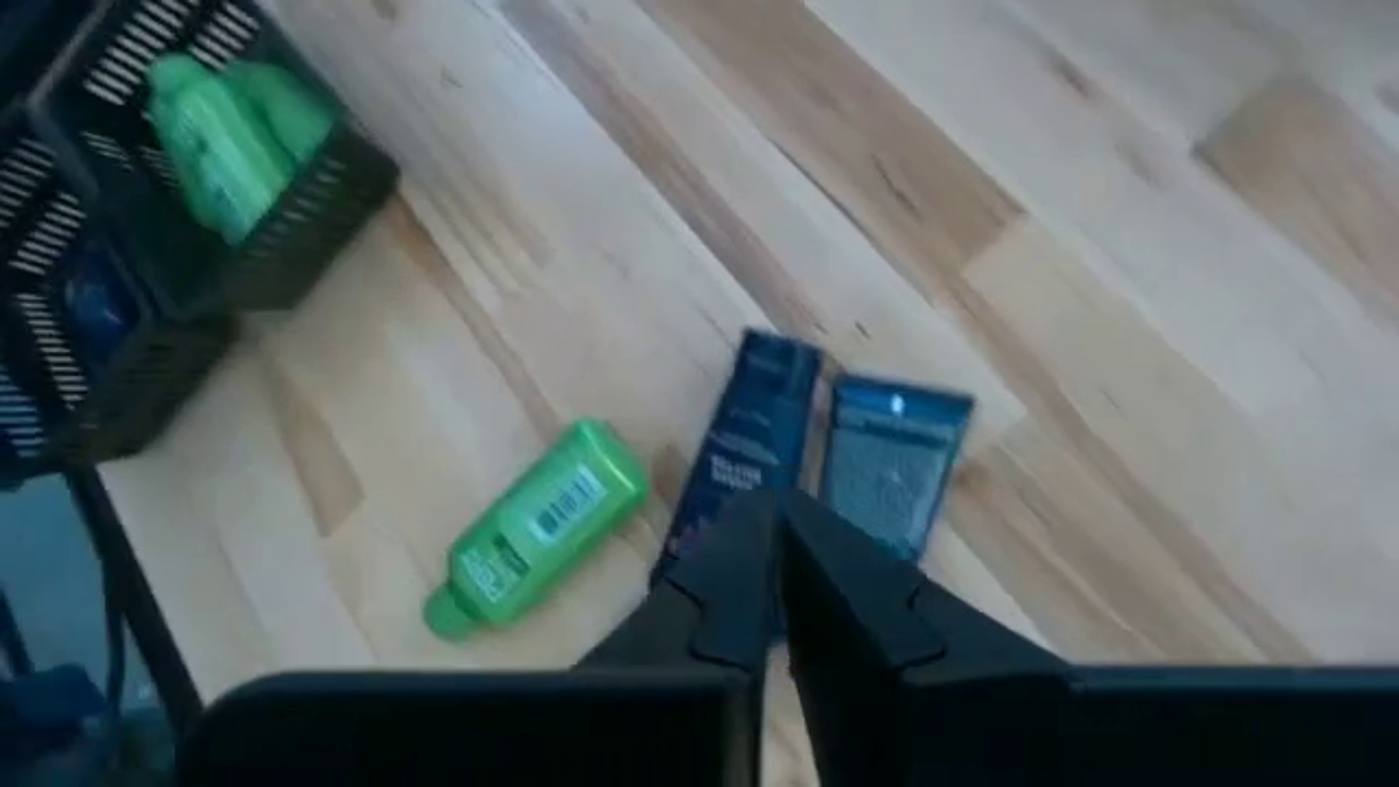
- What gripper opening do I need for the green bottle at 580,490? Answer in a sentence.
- I'd put it at 37mm.
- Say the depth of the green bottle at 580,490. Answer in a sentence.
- It's about 249mm away.
